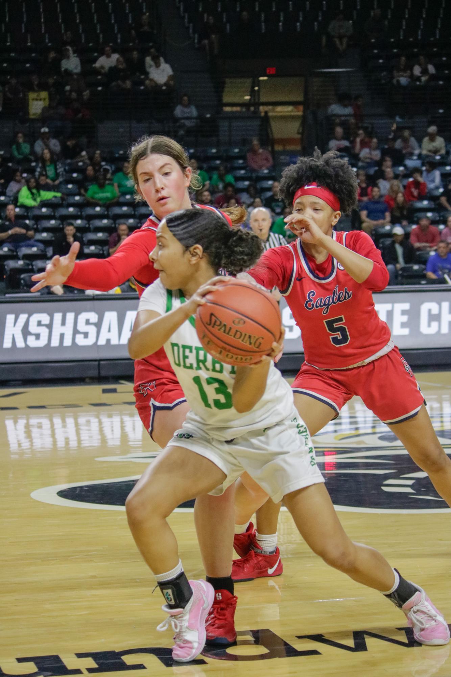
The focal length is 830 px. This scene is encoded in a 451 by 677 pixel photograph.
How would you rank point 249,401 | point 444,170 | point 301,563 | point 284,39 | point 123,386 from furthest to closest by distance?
1. point 284,39
2. point 444,170
3. point 123,386
4. point 301,563
5. point 249,401

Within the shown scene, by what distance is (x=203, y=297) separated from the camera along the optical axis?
2.51 meters

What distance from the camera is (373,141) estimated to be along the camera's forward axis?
1609 cm

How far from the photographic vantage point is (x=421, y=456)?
11.6 ft

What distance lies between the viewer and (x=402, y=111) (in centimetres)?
1761

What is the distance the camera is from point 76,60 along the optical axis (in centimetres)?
1700

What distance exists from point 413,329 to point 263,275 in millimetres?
7825

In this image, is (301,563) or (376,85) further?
(376,85)

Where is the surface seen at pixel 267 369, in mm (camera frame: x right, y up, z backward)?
(131, -97, -2592)

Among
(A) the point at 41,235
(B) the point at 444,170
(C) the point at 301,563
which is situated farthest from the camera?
(B) the point at 444,170

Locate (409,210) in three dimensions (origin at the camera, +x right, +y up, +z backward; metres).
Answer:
(3.31, 2.29, -14.84)

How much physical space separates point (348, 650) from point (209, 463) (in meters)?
0.79

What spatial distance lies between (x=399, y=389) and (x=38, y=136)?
13.6m

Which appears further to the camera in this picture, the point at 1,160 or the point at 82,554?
the point at 1,160

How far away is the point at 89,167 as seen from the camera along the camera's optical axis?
1483 centimetres

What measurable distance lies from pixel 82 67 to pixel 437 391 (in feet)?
38.0

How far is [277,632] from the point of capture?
2.96 meters

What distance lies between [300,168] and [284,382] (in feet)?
4.03

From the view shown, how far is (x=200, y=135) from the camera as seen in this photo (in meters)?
16.8

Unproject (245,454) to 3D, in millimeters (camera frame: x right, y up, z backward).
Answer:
(69, -389, -2775)

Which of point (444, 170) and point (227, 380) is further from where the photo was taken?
point (444, 170)

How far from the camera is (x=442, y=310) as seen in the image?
10992 millimetres

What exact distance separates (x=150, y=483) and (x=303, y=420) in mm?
1034
